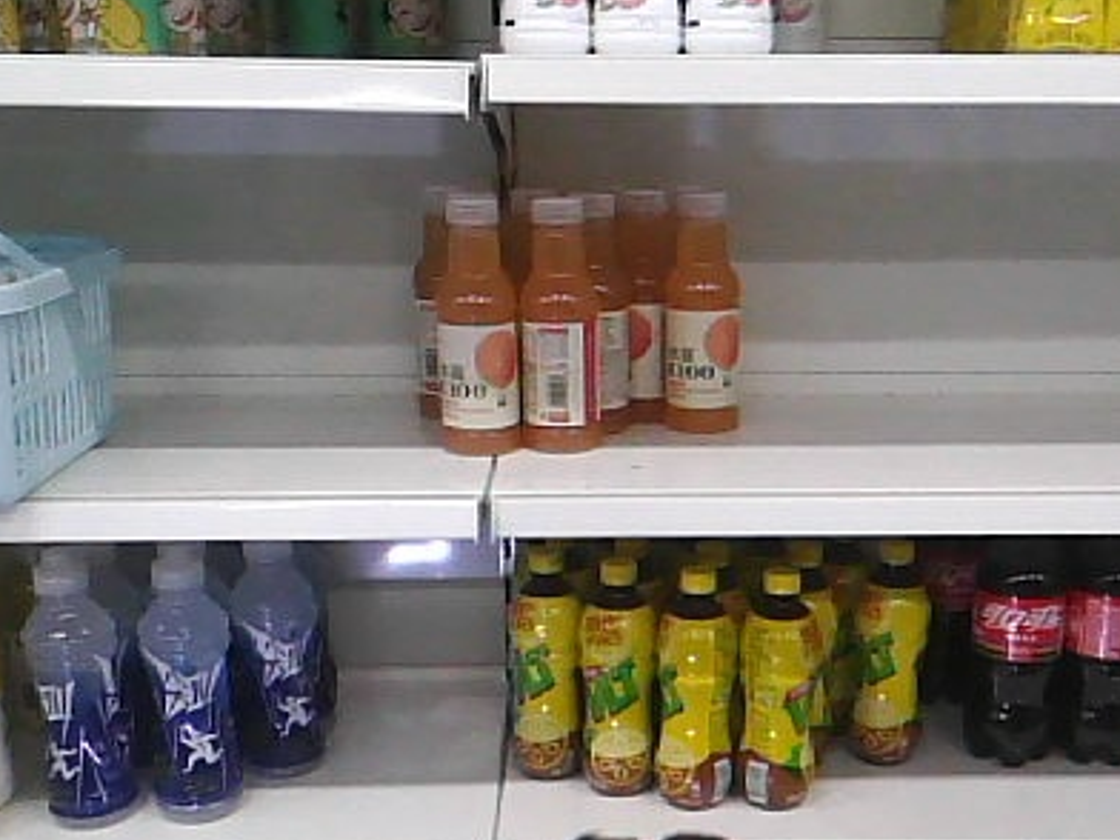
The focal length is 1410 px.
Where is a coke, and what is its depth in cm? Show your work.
Pixel: (1018, 615)
Edge pixels: (977, 646), (1059, 654)
Size in the image = sqrt((1059 - 977)^2 + (654 - 646)^2) = 82 px
Physical size ≈ 7.0 cm
Distance from the camera = focal length * physical size / size in the image = 1410 * 7.0 / 82 = 120.4 cm
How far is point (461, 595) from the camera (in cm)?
142.7
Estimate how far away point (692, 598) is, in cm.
114.5
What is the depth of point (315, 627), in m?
1.253
